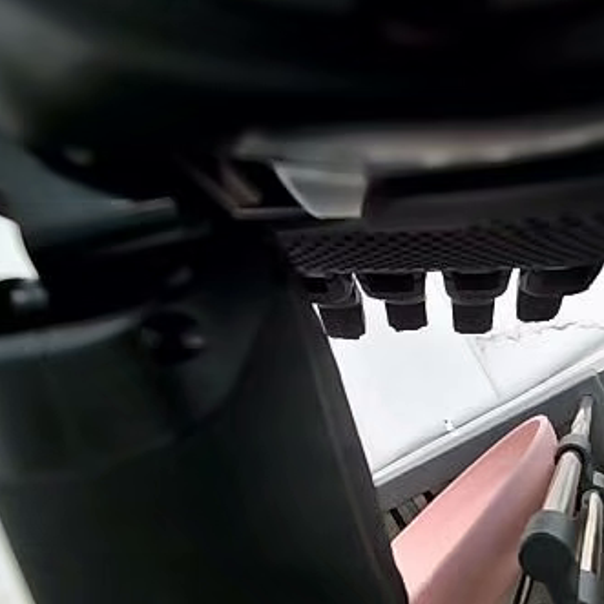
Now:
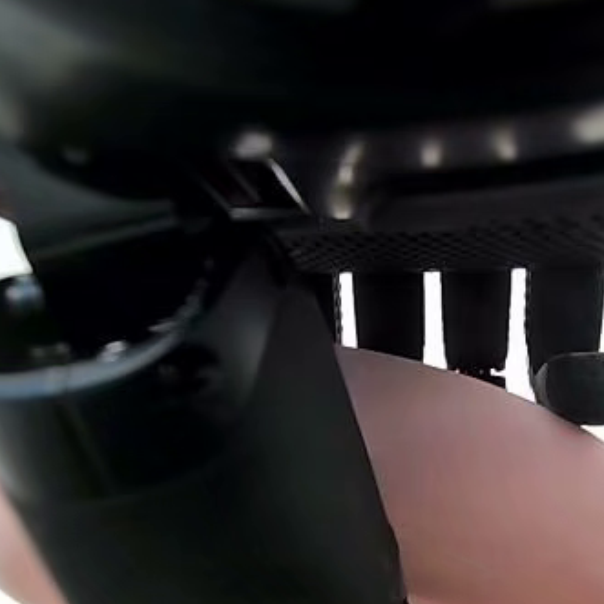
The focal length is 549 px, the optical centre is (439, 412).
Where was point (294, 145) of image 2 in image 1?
on the gripper
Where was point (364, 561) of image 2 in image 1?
on the gripper
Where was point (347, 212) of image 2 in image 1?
on the gripper
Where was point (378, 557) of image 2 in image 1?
on the gripper
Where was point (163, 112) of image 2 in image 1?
on the gripper
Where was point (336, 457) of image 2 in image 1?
on the gripper
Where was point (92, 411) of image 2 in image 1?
on the gripper
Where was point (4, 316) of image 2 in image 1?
on the gripper
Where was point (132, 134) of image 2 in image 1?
on the gripper
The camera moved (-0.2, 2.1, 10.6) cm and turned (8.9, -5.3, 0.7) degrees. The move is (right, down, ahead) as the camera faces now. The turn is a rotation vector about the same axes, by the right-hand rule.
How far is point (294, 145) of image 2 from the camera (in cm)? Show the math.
In image 1: it moves with the camera, so can't triangulate
Estimated depth ~ 5.1 cm
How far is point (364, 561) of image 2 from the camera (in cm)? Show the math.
In image 1: it moves with the camera, so can't triangulate
Estimated depth ~ 6.5 cm
